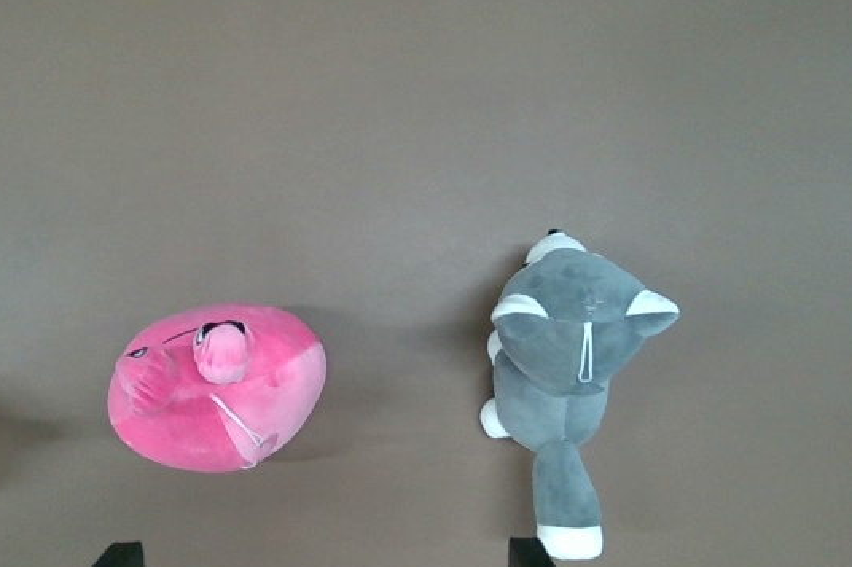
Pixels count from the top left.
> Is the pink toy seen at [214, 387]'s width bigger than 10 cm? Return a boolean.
true
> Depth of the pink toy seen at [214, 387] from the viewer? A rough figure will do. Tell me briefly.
From the viewpoint of this photo, the pink toy seen at [214, 387] is 46 cm away.
